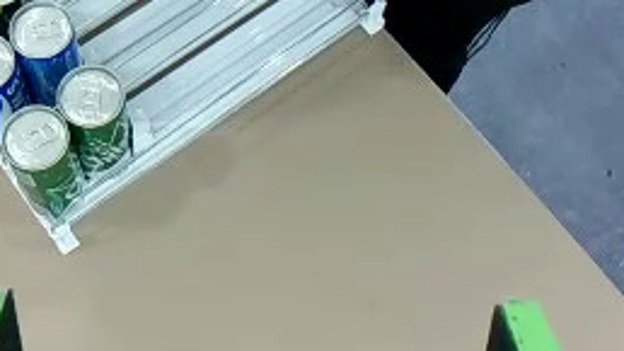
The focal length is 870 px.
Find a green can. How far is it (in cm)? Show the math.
Position in the image: (37, 144)
Edge pixels: (13, 170), (74, 153)
Size in the image = √((74 − 13)² + (170 − 153)²) = 63 px
Physical size ≈ 4.7 cm
Depth = focal length × physical size / size in the image = 870 × 4.7 / 63 = 64.9 cm
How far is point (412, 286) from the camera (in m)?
0.74
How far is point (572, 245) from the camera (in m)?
0.77
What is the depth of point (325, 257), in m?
0.75
